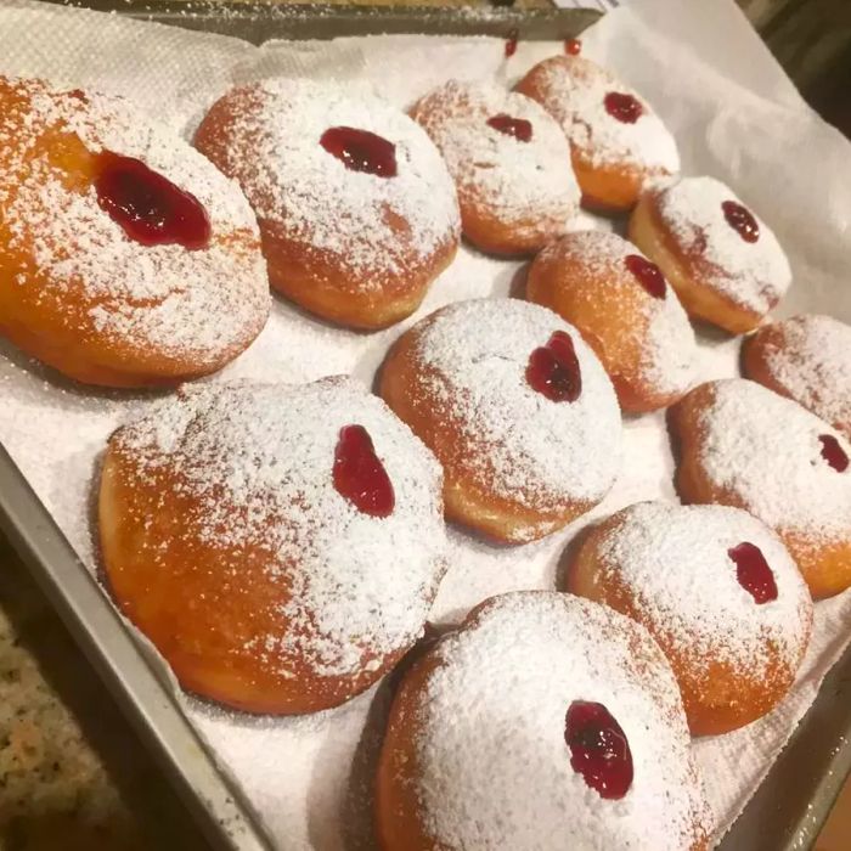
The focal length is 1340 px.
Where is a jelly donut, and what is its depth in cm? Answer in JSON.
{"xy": [272, 541], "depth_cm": 30.9}
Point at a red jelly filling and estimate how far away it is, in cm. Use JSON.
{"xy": [148, 204], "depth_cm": 32.6}
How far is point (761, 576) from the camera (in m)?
0.38
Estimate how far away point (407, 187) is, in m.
0.39
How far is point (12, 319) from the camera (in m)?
0.31
